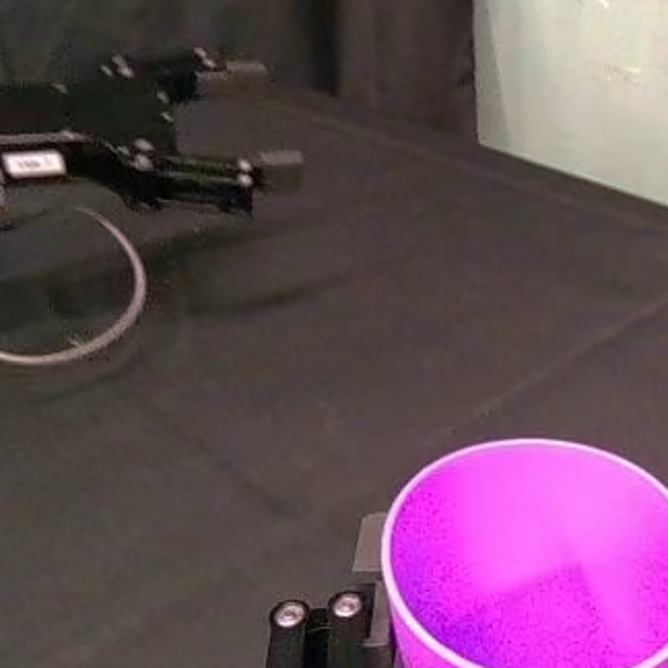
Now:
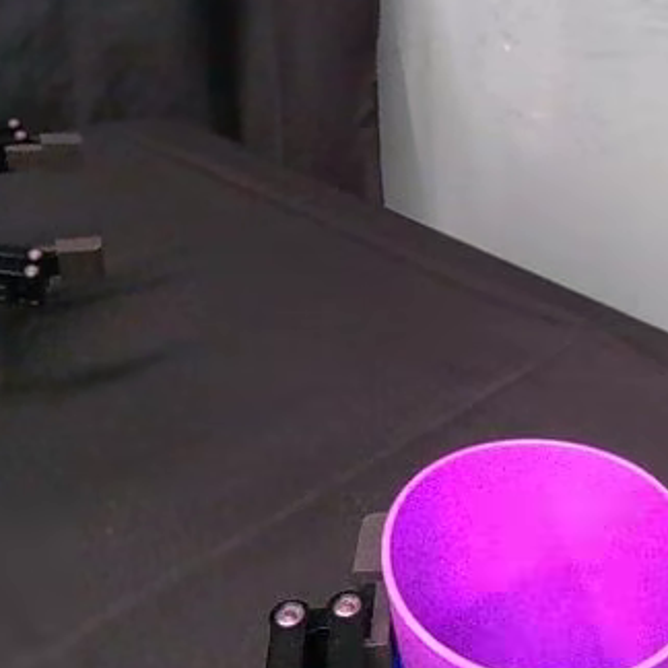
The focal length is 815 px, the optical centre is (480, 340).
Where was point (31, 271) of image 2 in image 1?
[245, 180]
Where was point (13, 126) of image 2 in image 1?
[200, 55]
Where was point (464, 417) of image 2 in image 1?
[638, 328]
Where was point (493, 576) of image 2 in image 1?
moved
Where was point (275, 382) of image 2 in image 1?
[446, 301]
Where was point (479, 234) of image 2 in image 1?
hidden
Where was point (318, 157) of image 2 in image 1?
[413, 121]
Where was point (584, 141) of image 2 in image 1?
out of view
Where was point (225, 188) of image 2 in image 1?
[348, 140]
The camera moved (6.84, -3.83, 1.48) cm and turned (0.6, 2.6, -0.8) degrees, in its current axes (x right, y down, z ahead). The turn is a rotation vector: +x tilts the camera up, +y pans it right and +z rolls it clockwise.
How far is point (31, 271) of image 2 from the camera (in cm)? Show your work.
In image 1: (245, 180)
Lens distortion: small
Corrected for the turn = (245, 180) rotated by (-0.6, -2.6, 0.8) degrees = (207, 183)
Parallax in x = 207 - 31 = 176 px
Pixels from centre = 207 - 480 = -273 px
Depth = (focal length * move right - pixels from centre * move ahead) / parallax = (815 * 6.84 - (-273) * 1.48) / 176 = (5574.6 - (-404.04)) / 176 = 5978.64 / 176 = 34.0 cm
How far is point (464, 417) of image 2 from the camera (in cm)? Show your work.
In image 1: (638, 328)
Lens distortion: small
Corrected for the turn = (638, 328) rotated by (-0.6, -2.6, 0.8) degrees = (600, 339)
Parallax in x = 600 - 464 = 136 px
Pixels from centre = 600 - 480 = 120 px
Depth = (focal length * move right - pixels from centre * move ahead) / parallax = (815 * 6.84 - 120 * 1.48) / 136 = (5574.6 - 177.6) / 136 = 5397 / 136 = 39.7 cm
